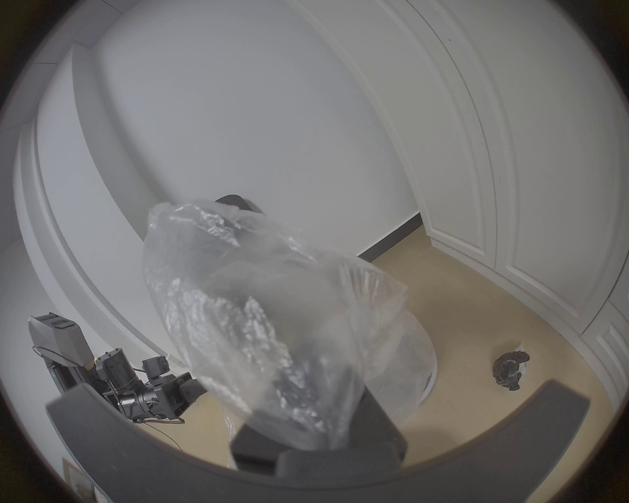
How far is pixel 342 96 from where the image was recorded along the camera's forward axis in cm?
64.3

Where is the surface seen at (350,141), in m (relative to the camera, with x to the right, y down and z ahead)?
(0.182, -0.549, 0.745)

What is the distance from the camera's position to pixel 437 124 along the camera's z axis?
13.33 inches

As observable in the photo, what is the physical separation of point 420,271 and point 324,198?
0.606m

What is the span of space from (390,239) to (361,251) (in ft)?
0.681

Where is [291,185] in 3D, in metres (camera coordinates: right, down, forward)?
(-0.111, -0.325, 0.786)

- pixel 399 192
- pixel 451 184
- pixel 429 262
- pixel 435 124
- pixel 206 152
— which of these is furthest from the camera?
pixel 399 192

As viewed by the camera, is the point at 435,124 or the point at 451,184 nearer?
the point at 435,124

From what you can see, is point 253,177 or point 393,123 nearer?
point 393,123

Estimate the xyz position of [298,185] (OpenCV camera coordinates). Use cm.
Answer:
(-7.4, -32.5, 79.3)

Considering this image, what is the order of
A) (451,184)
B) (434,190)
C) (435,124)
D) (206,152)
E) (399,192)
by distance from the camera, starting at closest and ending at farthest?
(435,124)
(451,184)
(434,190)
(206,152)
(399,192)

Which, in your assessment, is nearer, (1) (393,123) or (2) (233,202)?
(1) (393,123)

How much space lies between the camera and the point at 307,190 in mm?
810

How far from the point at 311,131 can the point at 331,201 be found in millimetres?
356

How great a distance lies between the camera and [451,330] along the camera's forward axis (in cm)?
47.1

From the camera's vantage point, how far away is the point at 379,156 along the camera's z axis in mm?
795

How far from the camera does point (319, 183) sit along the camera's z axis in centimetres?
80.6

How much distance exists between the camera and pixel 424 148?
0.453 m

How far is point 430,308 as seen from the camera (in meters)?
0.590

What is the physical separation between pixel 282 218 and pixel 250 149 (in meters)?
0.368

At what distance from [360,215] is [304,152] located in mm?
441

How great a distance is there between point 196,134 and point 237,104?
0.236 metres

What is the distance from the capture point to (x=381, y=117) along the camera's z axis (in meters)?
0.518
